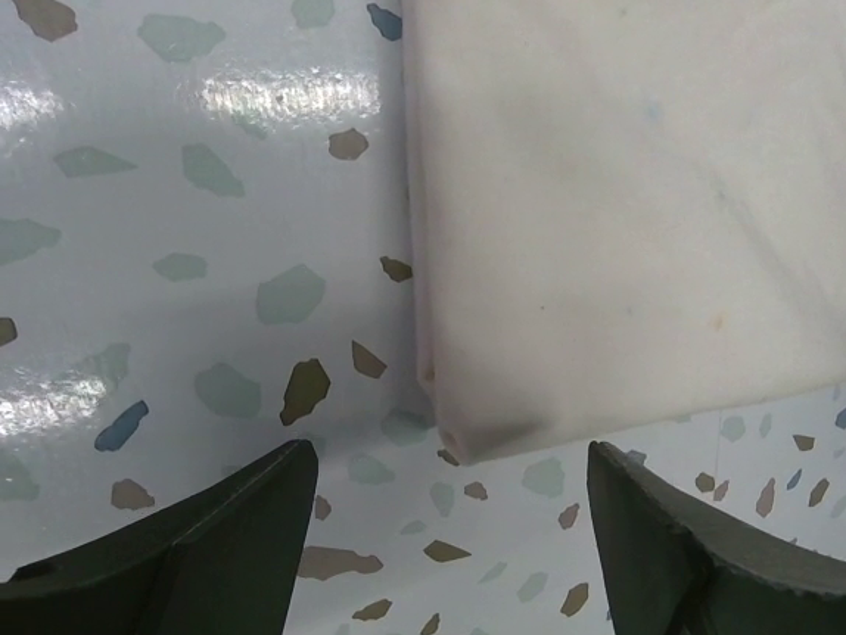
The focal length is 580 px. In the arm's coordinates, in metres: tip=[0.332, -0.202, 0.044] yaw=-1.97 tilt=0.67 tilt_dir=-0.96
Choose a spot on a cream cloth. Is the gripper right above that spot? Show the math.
Cream cloth: pixel (675, 199)
Going straight down, the gripper lands at: (409, 407)
Gap right in the picture ~ 0.081 m
Gap up in the picture ~ 0.063 m
Picture right, in the arm's axes = (cos(yaw), sin(yaw)) = (cos(-1.97), sin(-1.97)) = (-0.389, -0.921)
Picture up, in the arm's axes = (-sin(yaw), cos(yaw)) = (0.921, -0.389)
Move = gap right * picture right + gap up * picture up = 0.081 * (-0.389, -0.921) + 0.063 * (0.921, -0.389) = (0.027, -0.099) m
Goal = tip + move = (0.332, -0.202) + (0.027, -0.099) = (0.359, -0.301) m
Distance to move = sqrt(0.027**2 + (-0.099)**2) = 0.103 m
Lined up (within 0.02 m)? 0.103 >= 0.02, so no
